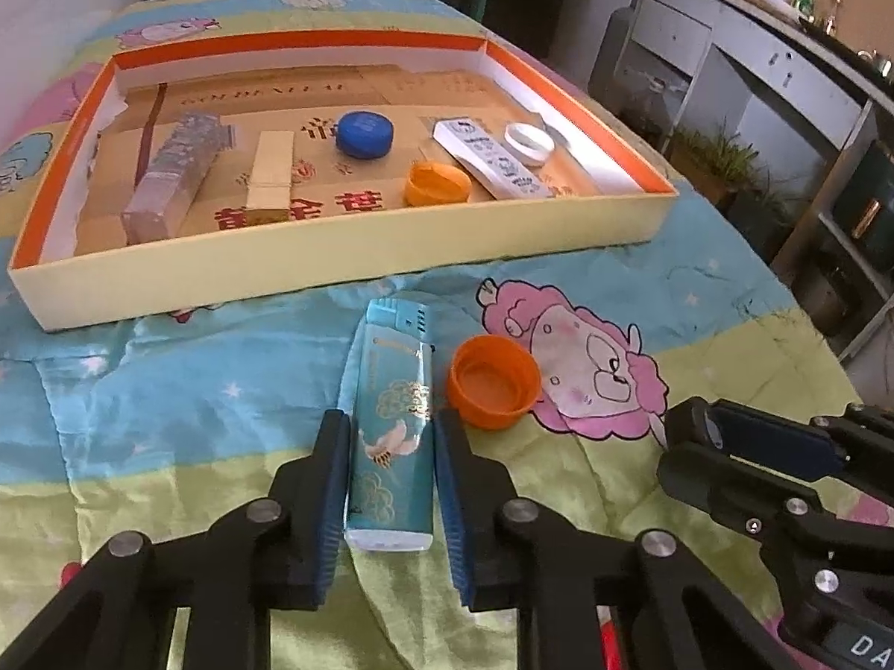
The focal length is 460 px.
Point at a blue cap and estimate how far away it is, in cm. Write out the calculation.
Position in the image: (364, 133)
Opposite edges: (334, 135), (393, 135)
Apparent span = 393 - 334 = 59 px
Actual span ~ 3.0 cm
Depth = focal length * actual span / apparent span = 460 * 3.0 / 59 = 23.4 cm
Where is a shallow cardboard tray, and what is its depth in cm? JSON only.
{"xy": [339, 260], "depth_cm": 16.1}
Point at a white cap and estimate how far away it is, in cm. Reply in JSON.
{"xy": [529, 144], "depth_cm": 25.0}
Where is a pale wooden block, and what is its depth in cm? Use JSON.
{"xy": [271, 172], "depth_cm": 18.1}
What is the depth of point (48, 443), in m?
0.110
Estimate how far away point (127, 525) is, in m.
0.102
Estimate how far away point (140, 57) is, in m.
0.254
